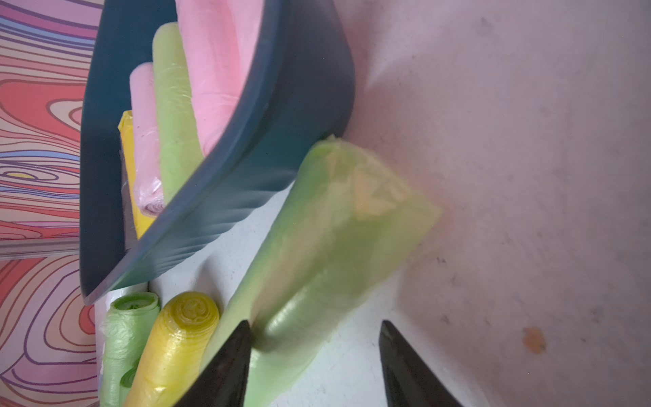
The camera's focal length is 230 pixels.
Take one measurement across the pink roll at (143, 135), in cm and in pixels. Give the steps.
Real size ≈ 13.2 cm
Opposite edges: (138, 66), (150, 216)
Apparent size = √((150 − 138)² + (216 − 66)²) = 150 px
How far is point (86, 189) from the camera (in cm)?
28.9
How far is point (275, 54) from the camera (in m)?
0.066
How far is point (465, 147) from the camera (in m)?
0.092
